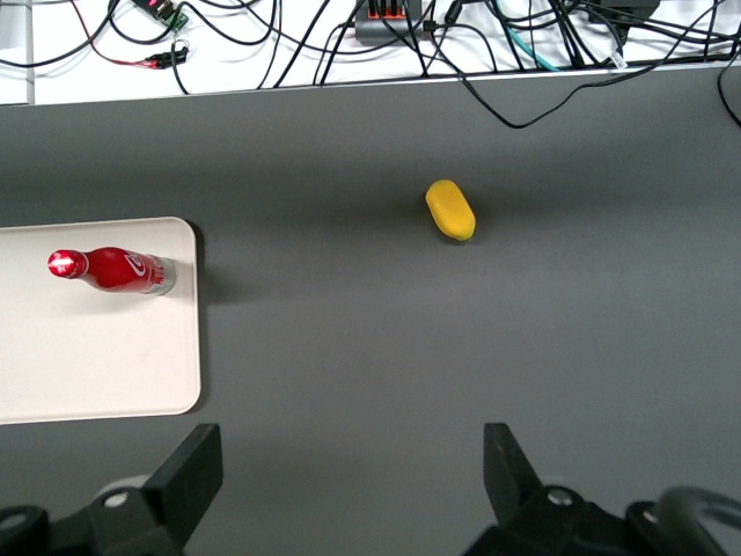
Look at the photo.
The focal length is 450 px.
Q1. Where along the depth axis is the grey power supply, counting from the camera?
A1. 62.3 cm, roughly.

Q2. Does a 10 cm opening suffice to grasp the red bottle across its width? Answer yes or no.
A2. Yes.

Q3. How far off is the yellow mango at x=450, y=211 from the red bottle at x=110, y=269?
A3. approx 40.1 cm

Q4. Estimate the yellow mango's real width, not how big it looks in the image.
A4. 4.7 cm or so.

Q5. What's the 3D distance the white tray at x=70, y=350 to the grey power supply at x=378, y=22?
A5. Best guess: 62.4 cm.

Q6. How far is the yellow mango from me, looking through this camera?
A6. Roughly 56.8 cm.

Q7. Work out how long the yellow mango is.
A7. Roughly 8.3 cm.

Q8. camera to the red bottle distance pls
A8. Depth: 48.3 cm.

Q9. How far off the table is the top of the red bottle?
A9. It reaches 18.4 cm.

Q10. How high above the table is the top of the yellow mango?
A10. It reaches 4.8 cm.

